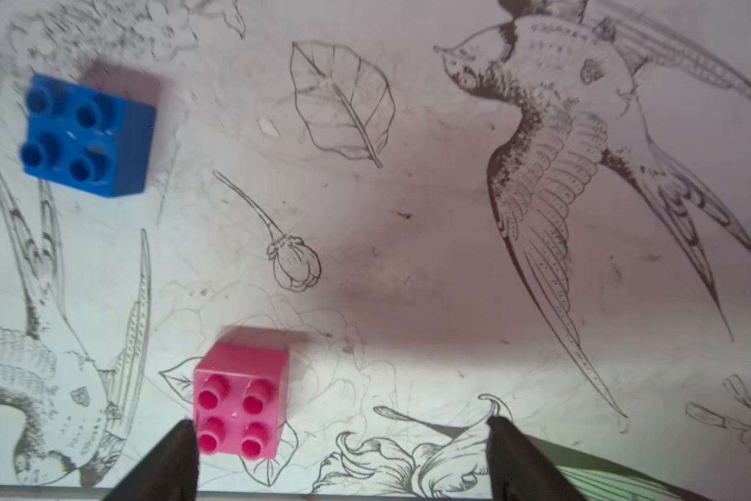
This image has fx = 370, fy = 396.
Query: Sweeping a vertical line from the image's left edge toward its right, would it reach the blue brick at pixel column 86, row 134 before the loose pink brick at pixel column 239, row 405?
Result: yes
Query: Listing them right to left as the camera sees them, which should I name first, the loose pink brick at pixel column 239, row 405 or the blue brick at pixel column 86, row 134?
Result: the loose pink brick
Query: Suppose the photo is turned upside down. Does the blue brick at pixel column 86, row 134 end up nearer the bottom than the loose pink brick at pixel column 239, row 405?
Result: yes
